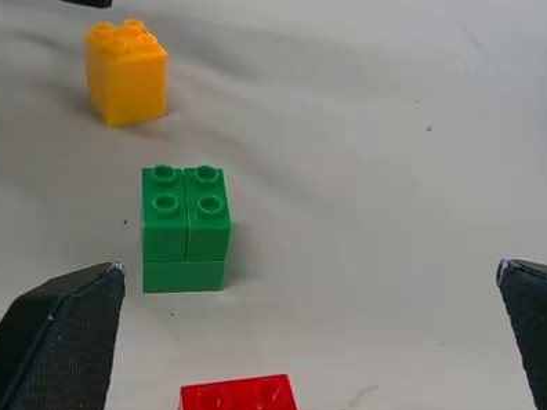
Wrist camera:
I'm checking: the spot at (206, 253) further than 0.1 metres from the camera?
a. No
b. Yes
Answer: b
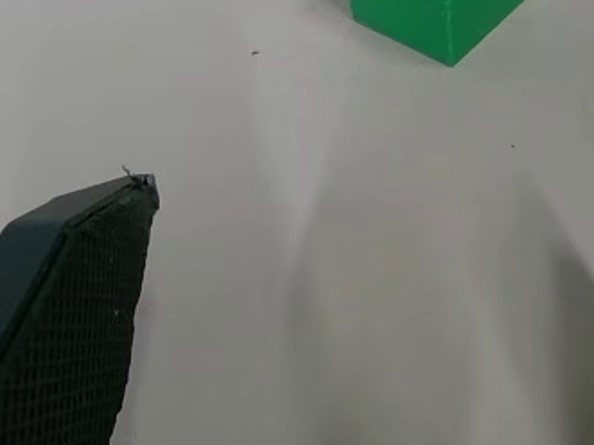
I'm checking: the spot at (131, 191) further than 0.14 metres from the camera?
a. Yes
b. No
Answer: b
